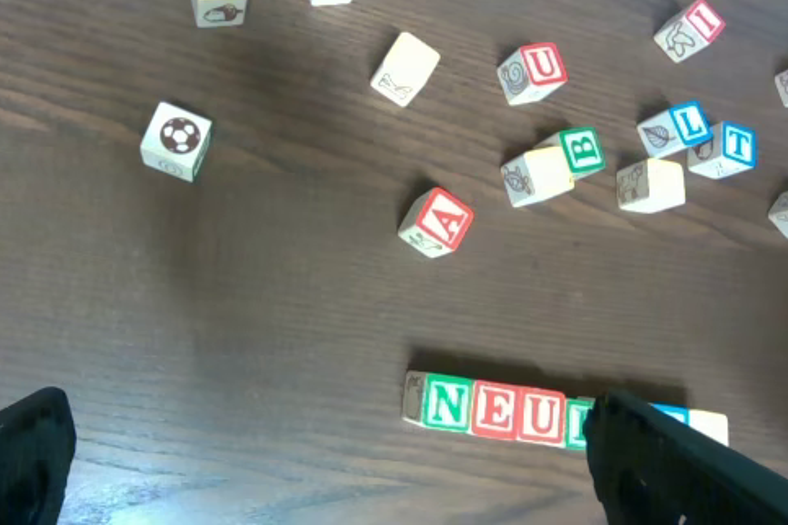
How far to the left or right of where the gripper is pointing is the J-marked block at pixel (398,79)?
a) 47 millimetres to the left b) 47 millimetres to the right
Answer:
b
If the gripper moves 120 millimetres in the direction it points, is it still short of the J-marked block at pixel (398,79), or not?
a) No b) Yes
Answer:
b
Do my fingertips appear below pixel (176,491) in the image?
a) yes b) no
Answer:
b
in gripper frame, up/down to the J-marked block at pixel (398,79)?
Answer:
11 millimetres up
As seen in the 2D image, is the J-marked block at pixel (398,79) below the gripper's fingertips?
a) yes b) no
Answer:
b
